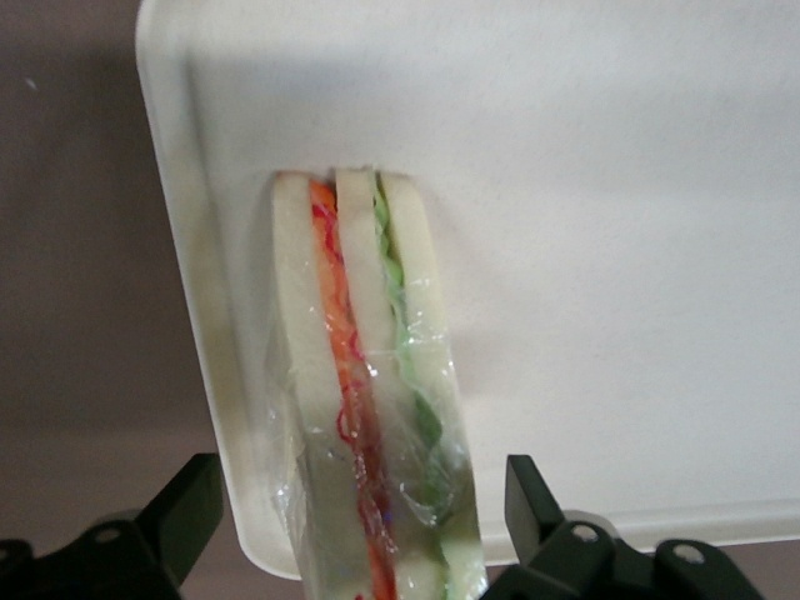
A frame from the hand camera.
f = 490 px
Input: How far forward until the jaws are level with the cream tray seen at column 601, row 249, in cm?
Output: 3.7 cm.
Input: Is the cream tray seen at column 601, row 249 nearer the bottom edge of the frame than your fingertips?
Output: No.
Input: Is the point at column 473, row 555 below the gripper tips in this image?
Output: Yes.
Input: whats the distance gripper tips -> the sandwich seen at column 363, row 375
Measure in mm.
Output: 39 mm.
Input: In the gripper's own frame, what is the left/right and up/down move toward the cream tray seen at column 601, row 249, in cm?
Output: Right 9.0 cm, up 7.0 cm.
